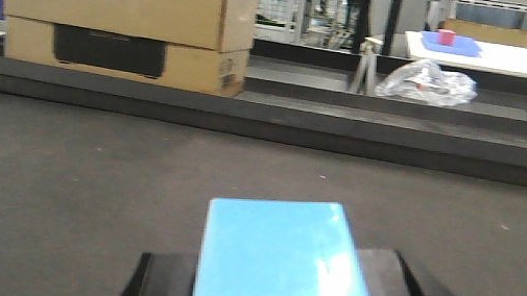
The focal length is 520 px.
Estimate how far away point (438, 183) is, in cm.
91.6
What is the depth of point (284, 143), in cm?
100.6
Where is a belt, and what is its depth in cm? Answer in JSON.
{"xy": [64, 178], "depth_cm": 80.1}
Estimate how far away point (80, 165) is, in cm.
84.4
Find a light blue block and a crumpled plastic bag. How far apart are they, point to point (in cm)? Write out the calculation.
Light blue block: at (278, 240), depth ~ 10.0 cm
Crumpled plastic bag: at (423, 84), depth ~ 160.5 cm
Gap in the image plane ~ 51.6 cm
Depth gap = 160.5 - 10.0 = 150.5 cm
Total distance = sqrt(gap in the image plane**2 + depth gap**2) = sqrt(51.6**2 + 150.5**2) = 159.1 cm
